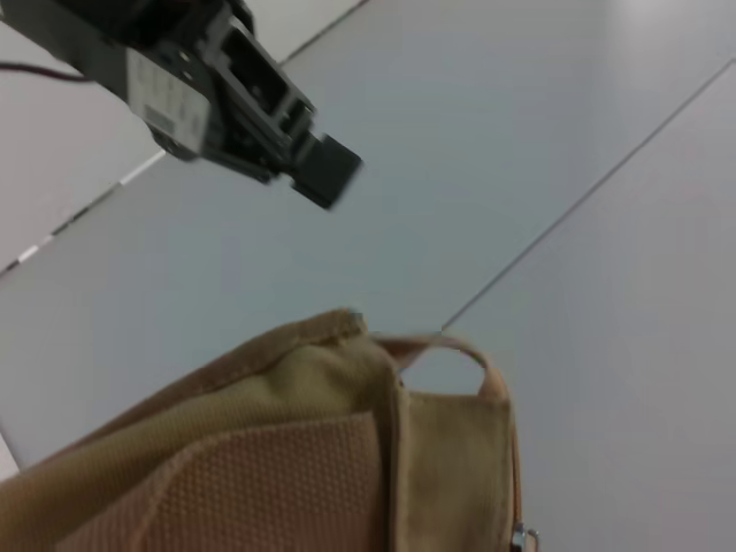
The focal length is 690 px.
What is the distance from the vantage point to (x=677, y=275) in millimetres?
526

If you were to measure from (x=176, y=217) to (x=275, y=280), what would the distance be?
0.144m

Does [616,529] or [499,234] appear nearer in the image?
[616,529]

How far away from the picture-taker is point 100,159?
725 mm

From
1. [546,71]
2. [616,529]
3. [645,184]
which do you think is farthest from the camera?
[546,71]

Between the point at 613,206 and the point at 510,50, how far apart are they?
0.758ft

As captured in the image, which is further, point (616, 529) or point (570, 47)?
point (570, 47)

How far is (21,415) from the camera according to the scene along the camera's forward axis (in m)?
0.593

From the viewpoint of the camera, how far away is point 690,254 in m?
0.534

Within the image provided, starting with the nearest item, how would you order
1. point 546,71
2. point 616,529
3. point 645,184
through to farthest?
point 616,529 → point 645,184 → point 546,71

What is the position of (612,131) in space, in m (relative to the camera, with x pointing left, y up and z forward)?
(-0.210, 0.130, 0.622)

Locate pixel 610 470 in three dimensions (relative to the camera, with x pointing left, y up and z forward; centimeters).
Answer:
(-15.3, -12.6, 45.7)

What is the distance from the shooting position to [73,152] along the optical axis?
0.705 m

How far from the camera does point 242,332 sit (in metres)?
0.588

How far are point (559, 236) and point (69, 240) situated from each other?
0.476m

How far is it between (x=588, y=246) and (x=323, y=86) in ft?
1.141

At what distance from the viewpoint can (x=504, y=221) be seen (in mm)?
592

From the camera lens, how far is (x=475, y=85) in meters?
0.698

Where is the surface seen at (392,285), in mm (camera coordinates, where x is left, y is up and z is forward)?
(-14, -7, 580)

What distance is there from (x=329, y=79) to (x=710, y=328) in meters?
0.460

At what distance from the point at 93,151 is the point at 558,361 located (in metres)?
0.507

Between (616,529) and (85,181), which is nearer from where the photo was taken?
(616,529)

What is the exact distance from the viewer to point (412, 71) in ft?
2.401
